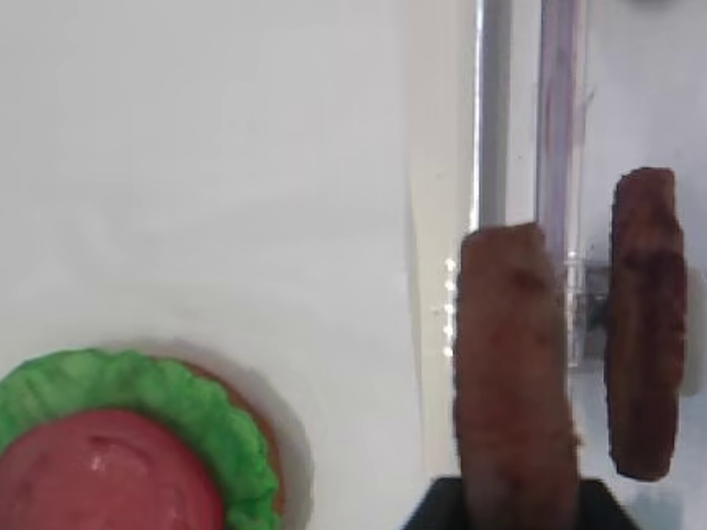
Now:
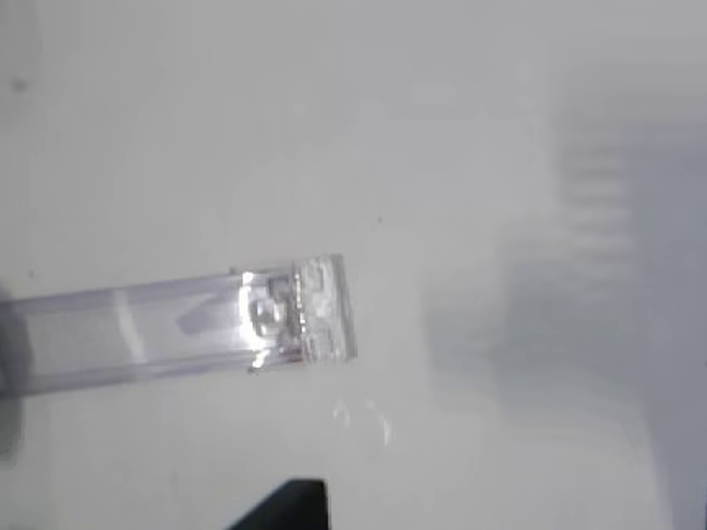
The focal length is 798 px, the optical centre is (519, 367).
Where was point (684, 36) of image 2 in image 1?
out of view
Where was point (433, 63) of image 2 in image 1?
out of view
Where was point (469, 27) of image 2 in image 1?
out of view
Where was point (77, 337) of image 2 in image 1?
out of view
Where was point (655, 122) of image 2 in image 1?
out of view
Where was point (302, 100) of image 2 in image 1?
out of view
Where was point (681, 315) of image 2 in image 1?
out of view
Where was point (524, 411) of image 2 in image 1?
out of view
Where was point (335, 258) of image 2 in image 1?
out of view
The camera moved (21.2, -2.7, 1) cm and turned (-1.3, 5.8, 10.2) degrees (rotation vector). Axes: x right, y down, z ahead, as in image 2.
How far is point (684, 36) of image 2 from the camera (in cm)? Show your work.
Match in image 1: out of view, so can't triangulate
Depth by eye ≈ 28.1 cm
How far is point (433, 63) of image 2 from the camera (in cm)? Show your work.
Match in image 1: out of view, so can't triangulate
Depth by eye ≈ 27.7 cm
